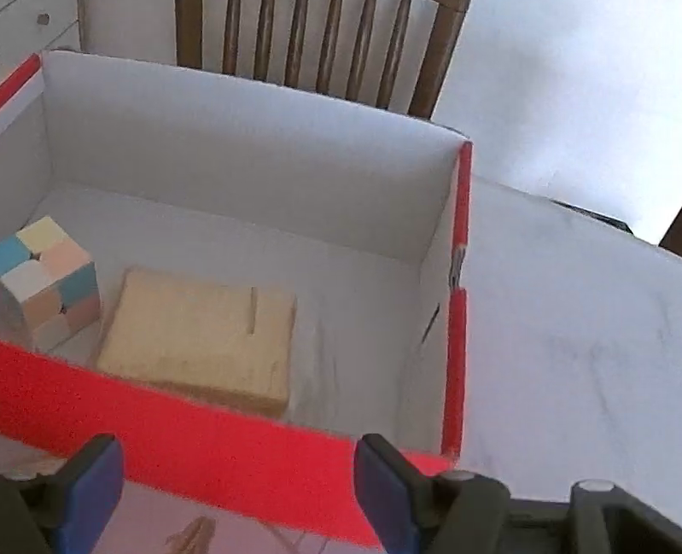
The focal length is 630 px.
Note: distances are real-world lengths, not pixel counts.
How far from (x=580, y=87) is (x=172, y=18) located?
0.763 metres

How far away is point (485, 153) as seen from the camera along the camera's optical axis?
1.204m

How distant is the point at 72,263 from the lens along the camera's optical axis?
1.021ft

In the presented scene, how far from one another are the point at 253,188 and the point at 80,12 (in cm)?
93.4

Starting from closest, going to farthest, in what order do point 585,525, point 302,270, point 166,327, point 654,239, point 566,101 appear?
point 585,525
point 166,327
point 302,270
point 566,101
point 654,239

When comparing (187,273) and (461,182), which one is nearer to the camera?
(461,182)

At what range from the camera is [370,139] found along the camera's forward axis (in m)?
0.364

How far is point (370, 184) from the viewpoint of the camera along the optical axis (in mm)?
386

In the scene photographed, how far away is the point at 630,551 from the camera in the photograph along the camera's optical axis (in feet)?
0.258

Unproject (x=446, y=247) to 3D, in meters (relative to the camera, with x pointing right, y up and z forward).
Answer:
(0.055, 0.015, 0.326)

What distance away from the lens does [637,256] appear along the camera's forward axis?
1.608ft

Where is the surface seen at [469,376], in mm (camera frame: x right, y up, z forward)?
(79, -59, 377)

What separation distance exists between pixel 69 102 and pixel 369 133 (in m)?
0.191

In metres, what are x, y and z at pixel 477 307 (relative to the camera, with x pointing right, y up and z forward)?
(0.091, -0.020, 0.416)

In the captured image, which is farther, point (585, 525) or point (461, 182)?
point (461, 182)

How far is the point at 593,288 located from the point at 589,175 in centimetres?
82.4

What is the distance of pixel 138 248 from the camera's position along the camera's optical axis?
392 mm

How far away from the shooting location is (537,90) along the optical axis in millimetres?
1085

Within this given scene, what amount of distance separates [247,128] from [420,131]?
103mm

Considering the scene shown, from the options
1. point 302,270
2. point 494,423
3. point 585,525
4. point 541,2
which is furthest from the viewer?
point 541,2

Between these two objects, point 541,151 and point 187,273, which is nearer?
point 187,273

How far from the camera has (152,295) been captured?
0.335 m

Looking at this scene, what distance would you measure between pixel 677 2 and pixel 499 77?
0.362 m
